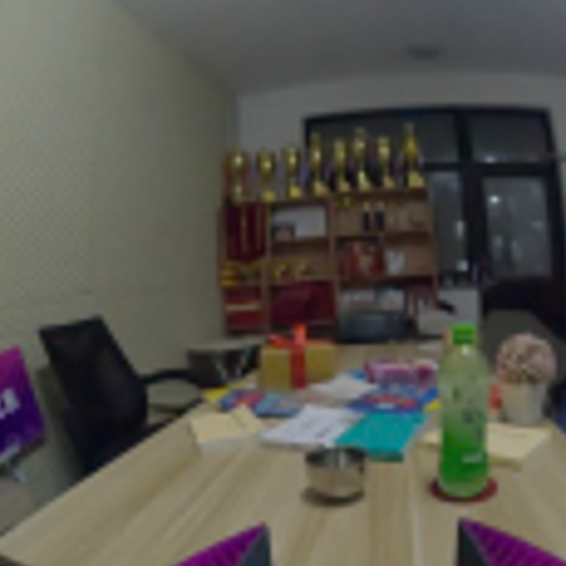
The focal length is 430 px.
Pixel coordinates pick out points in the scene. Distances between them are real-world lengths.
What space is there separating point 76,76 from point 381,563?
8.331ft

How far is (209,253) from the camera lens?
3.71 m

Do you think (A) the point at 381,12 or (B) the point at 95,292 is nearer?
(B) the point at 95,292

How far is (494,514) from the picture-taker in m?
0.39

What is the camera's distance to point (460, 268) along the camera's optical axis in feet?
11.64

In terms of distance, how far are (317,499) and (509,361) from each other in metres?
0.44

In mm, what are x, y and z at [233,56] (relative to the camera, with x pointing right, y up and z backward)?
(-495, 1937, -3268)

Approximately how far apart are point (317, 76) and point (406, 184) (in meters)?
1.40

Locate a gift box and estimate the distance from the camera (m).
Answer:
(297, 361), 1.129 m

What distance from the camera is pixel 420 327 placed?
3.40m

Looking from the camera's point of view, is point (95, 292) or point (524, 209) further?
point (524, 209)

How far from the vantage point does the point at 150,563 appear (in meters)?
0.37

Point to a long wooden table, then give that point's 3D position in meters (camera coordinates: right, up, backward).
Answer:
[351,563], at (0.058, -0.269, -0.349)

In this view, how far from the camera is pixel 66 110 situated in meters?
1.95

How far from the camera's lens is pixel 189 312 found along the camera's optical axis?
335.4 cm

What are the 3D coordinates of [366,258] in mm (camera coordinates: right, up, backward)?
(682, 214, -3528)

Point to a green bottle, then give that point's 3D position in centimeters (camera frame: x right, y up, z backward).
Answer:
[460, 415], at (20.6, -15.3, -45.7)

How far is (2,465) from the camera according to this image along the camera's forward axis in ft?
4.77

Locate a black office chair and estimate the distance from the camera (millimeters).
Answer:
(100, 391), 1765 millimeters

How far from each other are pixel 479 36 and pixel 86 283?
10.993 feet

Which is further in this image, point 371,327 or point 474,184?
point 474,184
